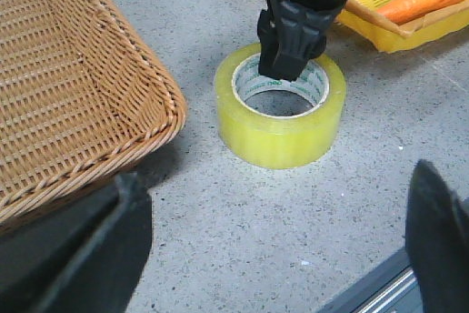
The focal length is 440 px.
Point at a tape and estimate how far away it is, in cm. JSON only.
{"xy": [274, 142], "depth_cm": 34.4}
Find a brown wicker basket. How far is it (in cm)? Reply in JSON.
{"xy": [91, 103], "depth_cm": 38.5}
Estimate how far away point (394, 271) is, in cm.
34.5
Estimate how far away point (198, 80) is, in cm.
43.5
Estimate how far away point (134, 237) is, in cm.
10.0
